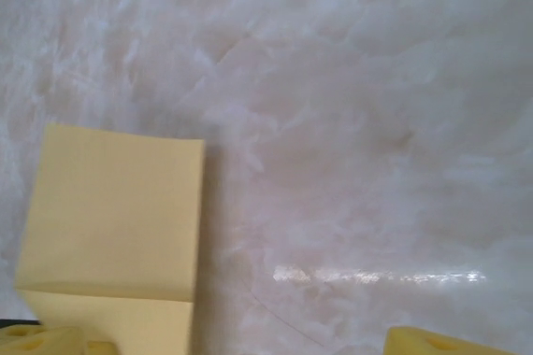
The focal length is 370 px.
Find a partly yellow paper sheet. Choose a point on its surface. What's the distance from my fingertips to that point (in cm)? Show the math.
Where the fingertips would meet: pixel (236, 344), depth ≈ 9.3 cm
Partly yellow paper sheet: pixel (108, 266), depth ≈ 20.3 cm
Ahead = object depth - fingertip depth = 20.3 - 9.3 = 11.0 cm
Right of the fingertips ≈ -7.0 cm
Down from the fingertips ≈ -0.2 cm
Distance = √(ahead² + right² + down²) = √(11.0² + (-7.0)² + (-0.2)²) = 13.0 cm
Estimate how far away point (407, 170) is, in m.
0.179
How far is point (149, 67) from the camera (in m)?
0.304
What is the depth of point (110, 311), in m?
0.196
